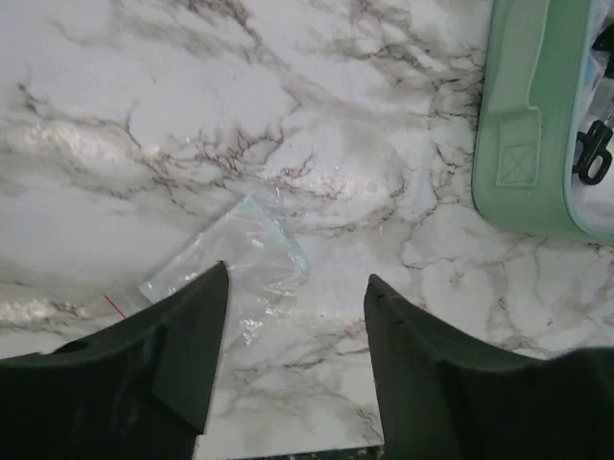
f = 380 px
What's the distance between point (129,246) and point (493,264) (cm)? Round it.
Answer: 29 centimeters
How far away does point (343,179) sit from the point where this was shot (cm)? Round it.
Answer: About 27 centimeters from the camera.
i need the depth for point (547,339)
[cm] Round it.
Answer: 37 centimeters.
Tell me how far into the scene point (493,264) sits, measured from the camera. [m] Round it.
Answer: I'd say 0.33 meters.
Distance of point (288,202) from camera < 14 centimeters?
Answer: no
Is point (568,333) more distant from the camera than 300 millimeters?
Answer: yes
